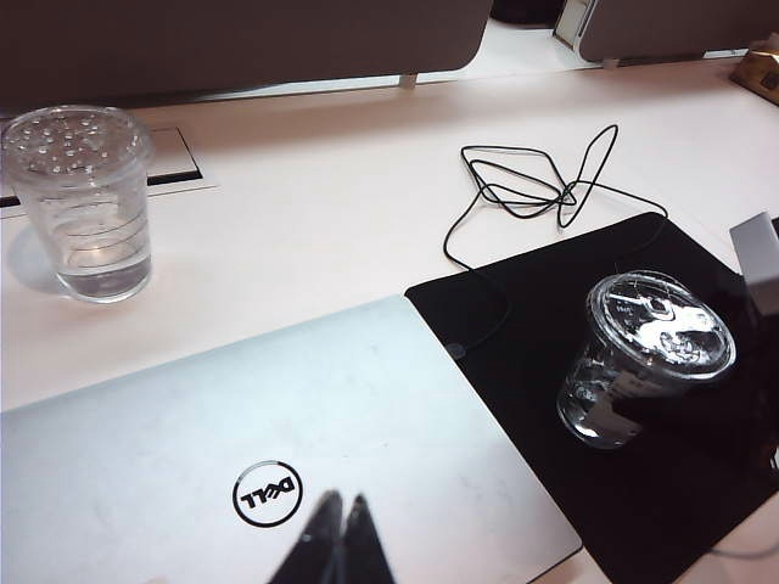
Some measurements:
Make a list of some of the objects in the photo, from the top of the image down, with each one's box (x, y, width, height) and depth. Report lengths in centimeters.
- black cable: [443, 124, 225, 235], 65.3 cm
- black mouse pad: [407, 213, 372, 371], 38.9 cm
- silver Dell laptop: [1, 297, 581, 287], 33.7 cm

